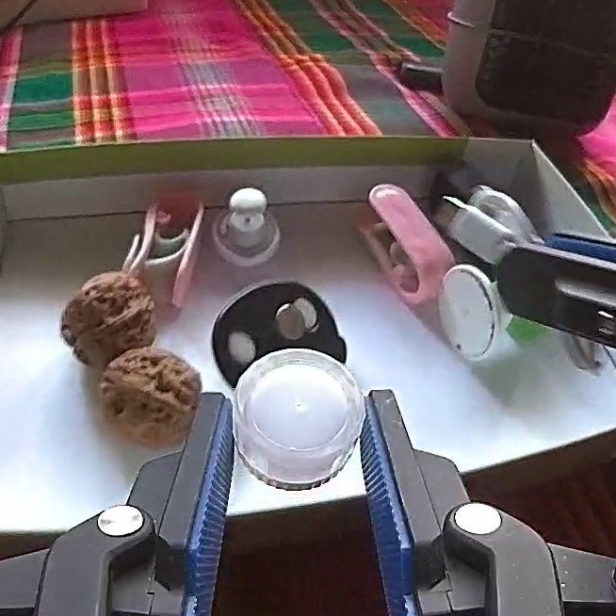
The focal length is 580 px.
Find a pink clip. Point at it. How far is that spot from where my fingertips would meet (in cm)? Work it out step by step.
Where the fingertips would meet: at (294, 412), depth ≈ 13.1 cm
Pink clip: at (408, 247), depth ≈ 21.0 cm
Forward = object depth - fingertip depth = 21.0 - 13.1 = 7.9 cm
Right of the fingertips ≈ 4.2 cm
Down from the fingertips ≈ -4.0 cm
Total distance = √(forward² + right² + down²) = √(7.9² + 4.2² + (-4.0)²) = 9.8 cm
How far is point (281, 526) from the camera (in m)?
0.131
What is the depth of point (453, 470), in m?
0.094
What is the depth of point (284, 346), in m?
0.173
